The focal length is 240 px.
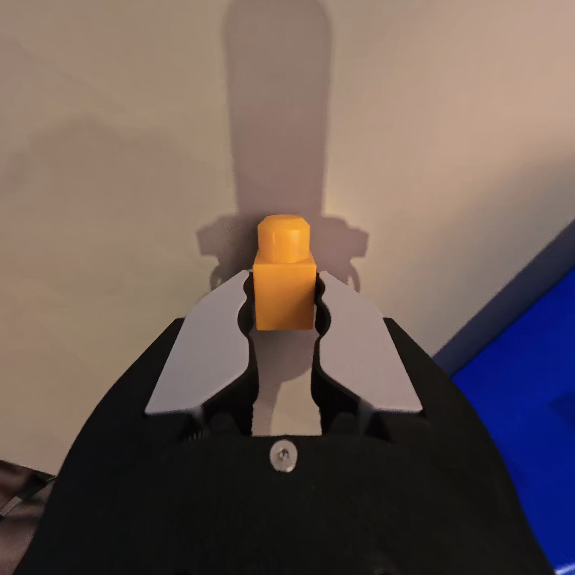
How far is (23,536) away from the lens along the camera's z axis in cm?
22.6

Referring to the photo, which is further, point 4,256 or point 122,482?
point 4,256

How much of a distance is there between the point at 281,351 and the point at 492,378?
14.2 centimetres

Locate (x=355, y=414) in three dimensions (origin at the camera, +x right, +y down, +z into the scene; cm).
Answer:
(1.8, 3.4, 6.5)

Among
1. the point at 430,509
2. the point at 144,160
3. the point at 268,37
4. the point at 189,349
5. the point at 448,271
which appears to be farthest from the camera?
the point at 448,271

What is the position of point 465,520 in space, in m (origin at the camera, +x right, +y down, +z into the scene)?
(0.031, 0.040, 0.042)

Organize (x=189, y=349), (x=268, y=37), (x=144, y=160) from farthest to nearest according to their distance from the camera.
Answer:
(x=144, y=160)
(x=268, y=37)
(x=189, y=349)

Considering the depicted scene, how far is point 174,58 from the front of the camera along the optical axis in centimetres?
11.2

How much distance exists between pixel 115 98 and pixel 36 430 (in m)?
0.30

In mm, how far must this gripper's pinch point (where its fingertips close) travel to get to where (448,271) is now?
104

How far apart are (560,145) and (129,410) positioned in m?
0.21

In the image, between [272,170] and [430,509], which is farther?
[272,170]

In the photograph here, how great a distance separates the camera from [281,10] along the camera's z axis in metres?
0.10

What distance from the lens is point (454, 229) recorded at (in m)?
0.14

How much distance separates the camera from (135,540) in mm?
40

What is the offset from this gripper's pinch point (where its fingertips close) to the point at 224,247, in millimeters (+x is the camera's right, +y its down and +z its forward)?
(-38, -19, 6)

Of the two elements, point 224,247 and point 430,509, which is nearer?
point 430,509

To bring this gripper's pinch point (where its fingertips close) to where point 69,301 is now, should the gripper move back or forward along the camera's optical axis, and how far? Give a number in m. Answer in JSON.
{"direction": "forward", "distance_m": 0.026}

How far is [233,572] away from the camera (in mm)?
37

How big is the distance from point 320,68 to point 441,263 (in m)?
0.12

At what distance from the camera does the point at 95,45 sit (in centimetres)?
11.1

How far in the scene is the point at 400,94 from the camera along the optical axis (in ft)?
0.38

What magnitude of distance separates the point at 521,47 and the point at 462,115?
31mm

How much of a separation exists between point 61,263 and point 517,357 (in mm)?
298

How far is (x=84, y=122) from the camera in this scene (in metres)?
0.12

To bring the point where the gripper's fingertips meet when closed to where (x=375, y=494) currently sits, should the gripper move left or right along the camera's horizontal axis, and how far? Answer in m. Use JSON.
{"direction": "right", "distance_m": 0.018}

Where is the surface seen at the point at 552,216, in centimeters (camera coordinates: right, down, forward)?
(15.0, -4.0, 13.7)
